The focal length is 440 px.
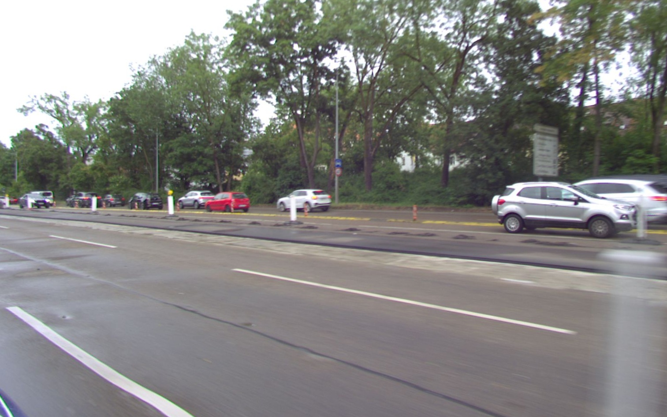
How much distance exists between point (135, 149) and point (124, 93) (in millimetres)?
6591

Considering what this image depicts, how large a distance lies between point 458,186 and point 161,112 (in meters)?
34.0

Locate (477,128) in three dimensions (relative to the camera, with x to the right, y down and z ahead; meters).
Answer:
(7.80, -4.18, 23.35)

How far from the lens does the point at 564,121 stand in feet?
80.5

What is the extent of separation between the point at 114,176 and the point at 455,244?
64980 mm

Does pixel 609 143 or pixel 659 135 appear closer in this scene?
pixel 659 135

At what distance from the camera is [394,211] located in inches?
1067

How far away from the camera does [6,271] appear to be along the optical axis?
8965 millimetres

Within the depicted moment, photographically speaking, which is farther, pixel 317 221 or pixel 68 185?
pixel 68 185

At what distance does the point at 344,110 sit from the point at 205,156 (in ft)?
63.0

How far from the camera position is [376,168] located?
118 feet

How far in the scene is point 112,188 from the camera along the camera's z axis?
58.1 m

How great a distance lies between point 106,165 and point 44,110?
12.8 m

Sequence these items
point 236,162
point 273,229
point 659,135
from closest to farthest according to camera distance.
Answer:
point 273,229 → point 659,135 → point 236,162

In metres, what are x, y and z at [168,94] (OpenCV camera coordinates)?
(-16.79, -11.26, 45.16)

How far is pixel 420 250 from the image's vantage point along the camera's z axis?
10.5m

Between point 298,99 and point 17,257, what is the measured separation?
23.1 m

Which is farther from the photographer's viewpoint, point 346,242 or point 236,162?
point 236,162

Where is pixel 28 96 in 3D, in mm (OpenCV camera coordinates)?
(-43677, -15701, 64687)

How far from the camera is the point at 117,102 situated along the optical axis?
50719 mm

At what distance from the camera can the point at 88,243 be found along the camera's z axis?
45.4 feet

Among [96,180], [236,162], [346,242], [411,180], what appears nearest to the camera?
[346,242]

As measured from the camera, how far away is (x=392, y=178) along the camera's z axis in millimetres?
31093
